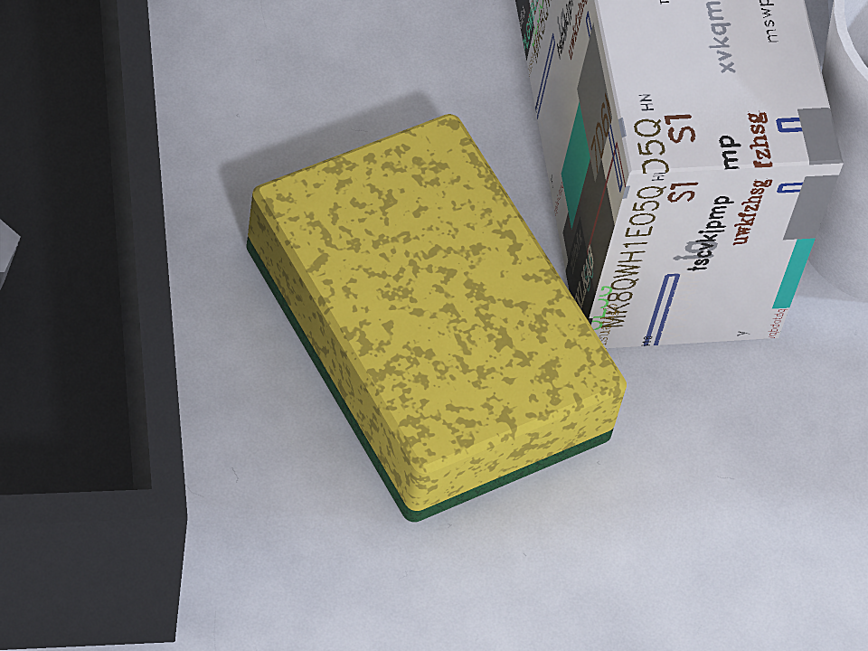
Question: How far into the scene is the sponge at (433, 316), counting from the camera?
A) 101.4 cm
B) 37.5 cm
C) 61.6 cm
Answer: A) 101.4 cm

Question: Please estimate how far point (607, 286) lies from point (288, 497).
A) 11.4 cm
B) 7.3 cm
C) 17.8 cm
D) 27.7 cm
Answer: A) 11.4 cm

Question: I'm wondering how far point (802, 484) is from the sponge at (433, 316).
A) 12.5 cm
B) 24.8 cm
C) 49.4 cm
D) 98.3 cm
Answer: A) 12.5 cm

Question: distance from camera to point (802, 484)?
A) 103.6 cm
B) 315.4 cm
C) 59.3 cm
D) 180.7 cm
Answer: A) 103.6 cm

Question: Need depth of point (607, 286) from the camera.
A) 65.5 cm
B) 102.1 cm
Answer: B) 102.1 cm

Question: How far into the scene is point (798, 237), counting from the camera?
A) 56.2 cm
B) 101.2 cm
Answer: B) 101.2 cm

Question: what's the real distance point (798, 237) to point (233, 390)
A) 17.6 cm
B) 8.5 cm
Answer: A) 17.6 cm

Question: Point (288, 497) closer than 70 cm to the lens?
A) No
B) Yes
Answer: A) No

